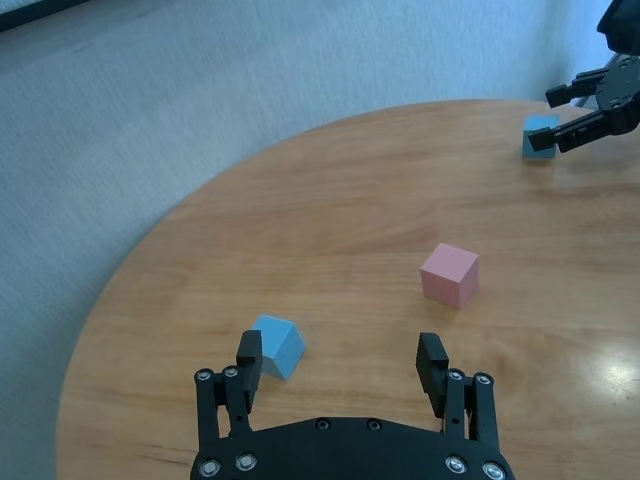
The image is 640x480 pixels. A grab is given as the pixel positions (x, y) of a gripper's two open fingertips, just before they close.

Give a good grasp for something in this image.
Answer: [[416, 256], [495, 316]]

